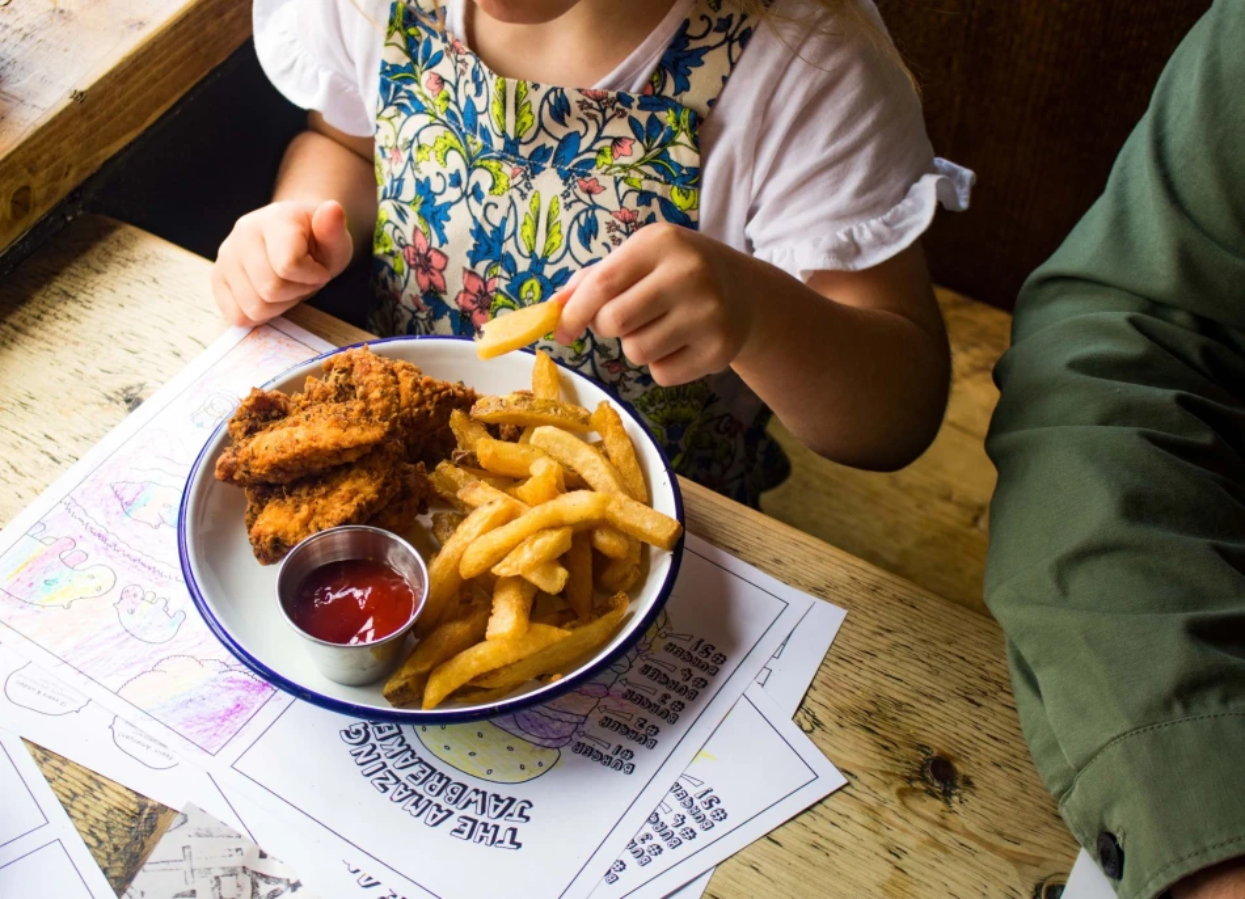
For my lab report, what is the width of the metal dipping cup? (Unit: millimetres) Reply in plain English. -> Around 68 mm, I'd say.
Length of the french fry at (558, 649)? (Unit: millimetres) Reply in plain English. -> Approximately 100 mm.
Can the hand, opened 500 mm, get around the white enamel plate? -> yes
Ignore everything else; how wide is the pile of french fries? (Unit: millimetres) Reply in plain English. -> My estimate is 97 mm.
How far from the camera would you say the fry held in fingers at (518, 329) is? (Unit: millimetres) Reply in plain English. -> About 701 mm.
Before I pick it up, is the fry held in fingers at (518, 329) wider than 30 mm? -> no
